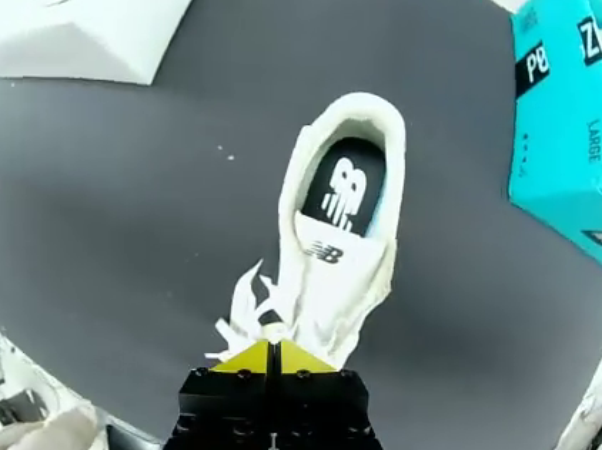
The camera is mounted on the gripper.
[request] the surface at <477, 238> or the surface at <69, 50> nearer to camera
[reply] the surface at <69, 50>
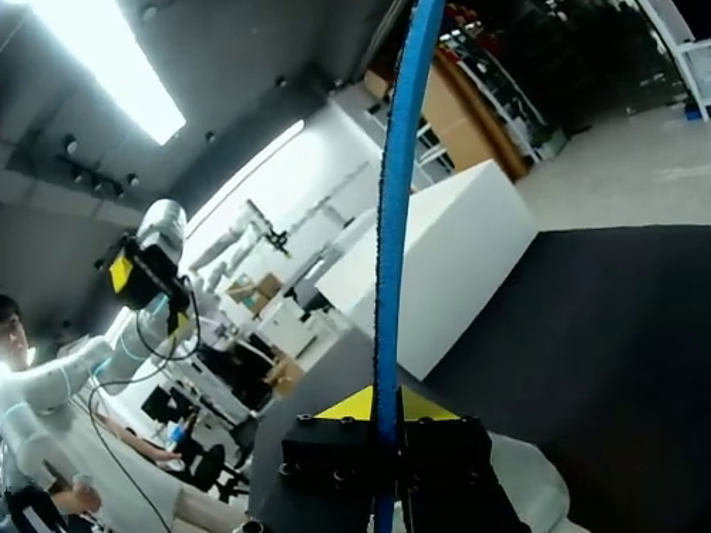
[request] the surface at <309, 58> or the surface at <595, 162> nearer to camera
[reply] the surface at <595, 162>
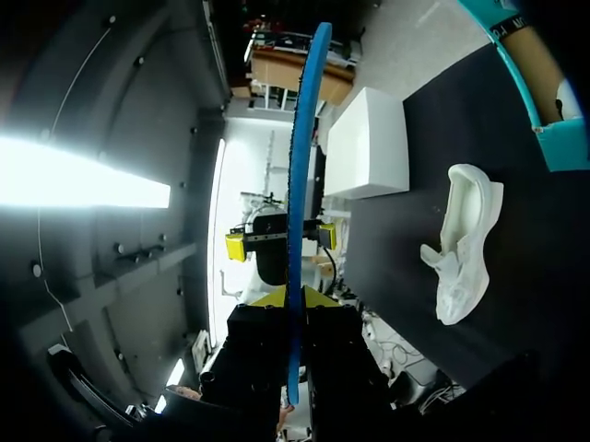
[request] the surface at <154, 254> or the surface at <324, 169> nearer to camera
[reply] the surface at <324, 169>
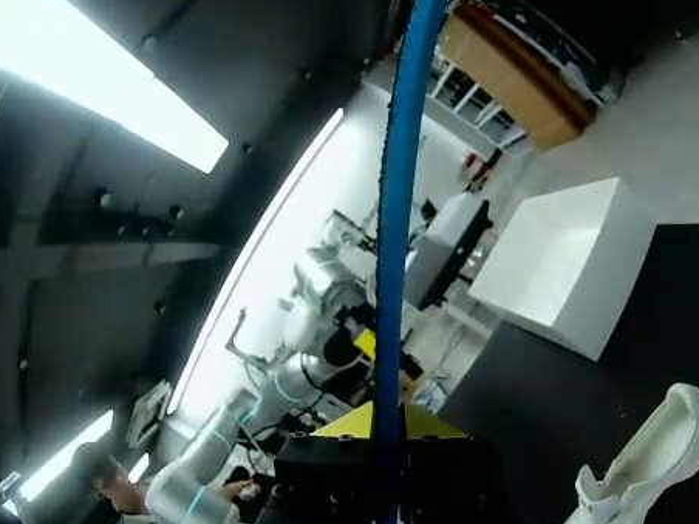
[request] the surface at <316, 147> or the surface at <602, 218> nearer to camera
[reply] the surface at <602, 218>
